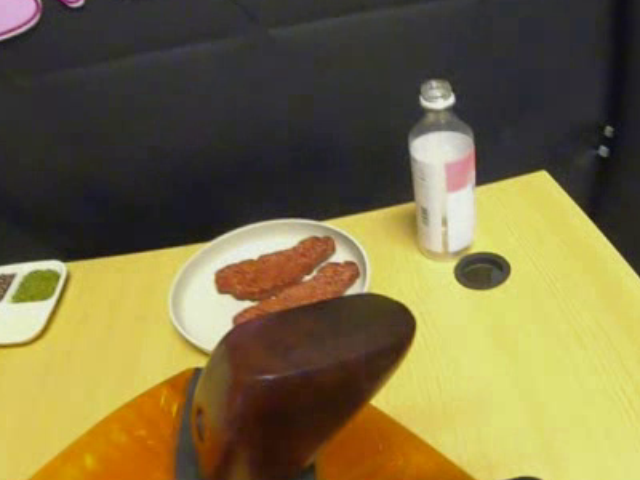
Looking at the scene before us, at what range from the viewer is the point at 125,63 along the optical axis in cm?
56.2

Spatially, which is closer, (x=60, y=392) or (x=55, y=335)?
(x=60, y=392)

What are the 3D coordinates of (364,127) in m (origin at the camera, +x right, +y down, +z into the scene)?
(0.062, -0.170, 0.679)

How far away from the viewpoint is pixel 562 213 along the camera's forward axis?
0.520 m

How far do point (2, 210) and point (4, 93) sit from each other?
0.698ft

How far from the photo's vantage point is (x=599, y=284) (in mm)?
428

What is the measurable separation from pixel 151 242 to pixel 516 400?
1.868 feet

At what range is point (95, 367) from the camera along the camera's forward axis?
464 mm

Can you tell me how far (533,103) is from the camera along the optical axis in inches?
27.86

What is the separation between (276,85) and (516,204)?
33.6 cm

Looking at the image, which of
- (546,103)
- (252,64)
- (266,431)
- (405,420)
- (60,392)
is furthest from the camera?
(546,103)

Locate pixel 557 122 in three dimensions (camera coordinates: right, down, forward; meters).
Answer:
(0.384, -0.190, 0.739)

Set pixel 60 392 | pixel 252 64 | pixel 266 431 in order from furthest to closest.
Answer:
pixel 252 64
pixel 60 392
pixel 266 431

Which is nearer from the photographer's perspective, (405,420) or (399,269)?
(405,420)

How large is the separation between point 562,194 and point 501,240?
0.111 metres

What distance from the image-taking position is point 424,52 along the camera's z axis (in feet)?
2.051

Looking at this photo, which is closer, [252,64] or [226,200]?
[252,64]

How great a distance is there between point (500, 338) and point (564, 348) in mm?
58

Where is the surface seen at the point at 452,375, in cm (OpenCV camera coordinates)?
(10.8, 12.7, 39.7)

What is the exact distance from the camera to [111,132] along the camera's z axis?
2.026 ft

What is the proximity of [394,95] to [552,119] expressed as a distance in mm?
281

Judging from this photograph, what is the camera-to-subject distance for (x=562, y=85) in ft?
2.292

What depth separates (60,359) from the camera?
1.561 ft
